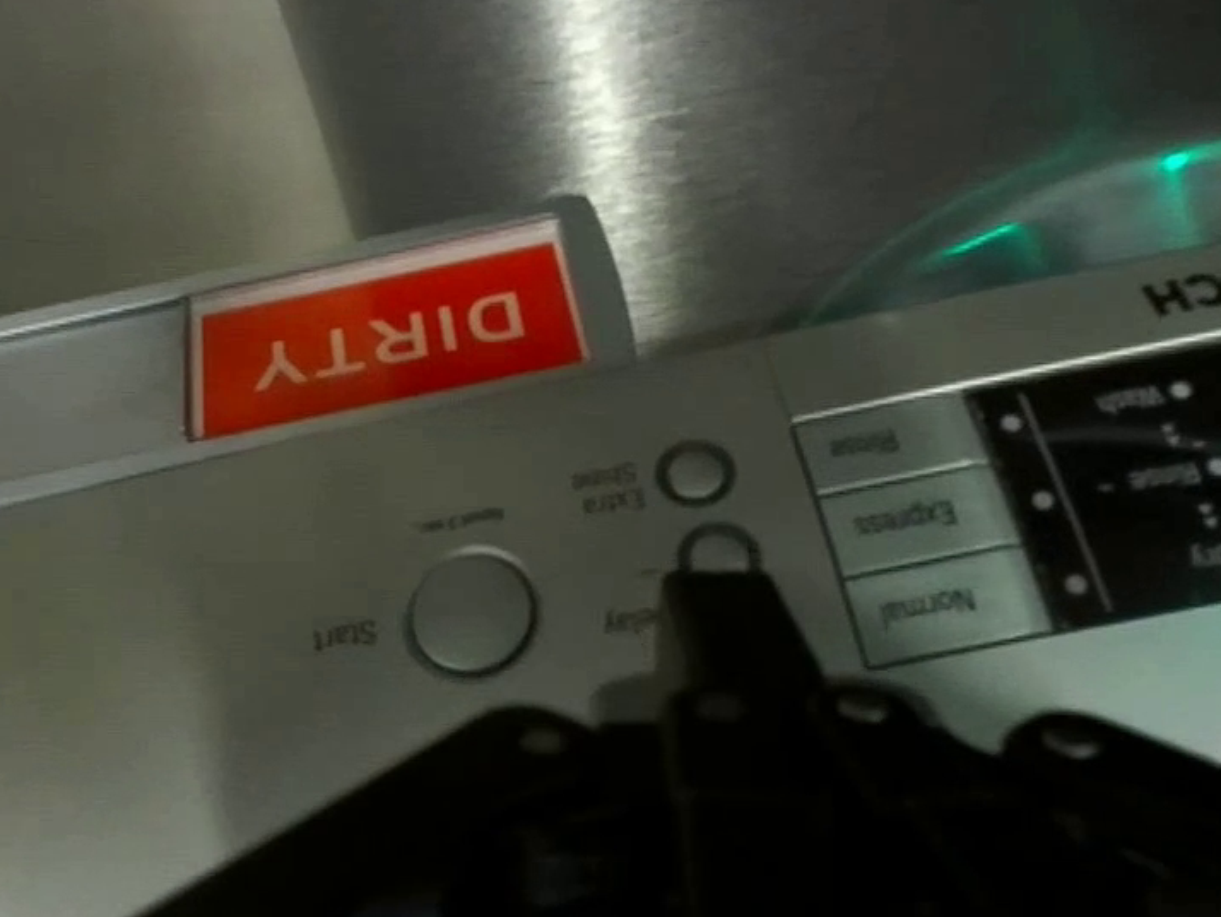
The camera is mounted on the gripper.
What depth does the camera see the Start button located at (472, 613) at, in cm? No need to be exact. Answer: 21cm
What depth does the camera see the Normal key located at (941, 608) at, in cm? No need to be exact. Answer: 20cm
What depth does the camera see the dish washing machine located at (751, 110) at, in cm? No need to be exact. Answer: 28cm
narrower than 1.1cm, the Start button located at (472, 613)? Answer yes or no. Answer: No
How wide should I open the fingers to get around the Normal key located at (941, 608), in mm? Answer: 14mm
